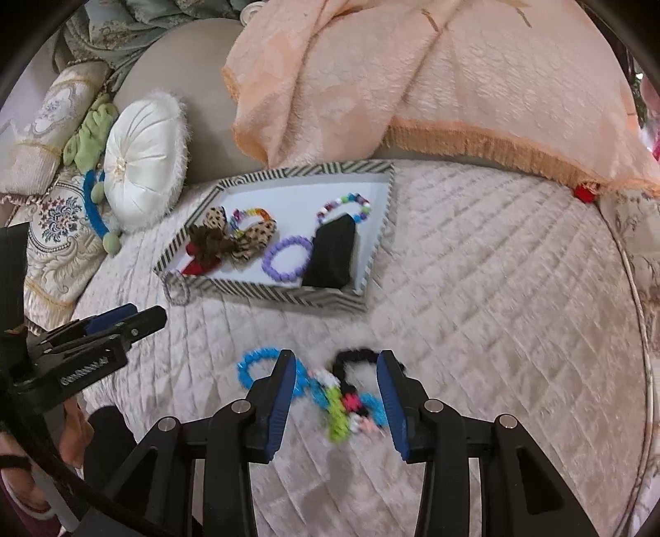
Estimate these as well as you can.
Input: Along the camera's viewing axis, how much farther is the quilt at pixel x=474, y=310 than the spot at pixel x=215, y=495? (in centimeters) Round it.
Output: 17
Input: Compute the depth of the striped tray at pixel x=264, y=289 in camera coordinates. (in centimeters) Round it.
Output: 25
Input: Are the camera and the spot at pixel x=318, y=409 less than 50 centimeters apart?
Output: Yep.
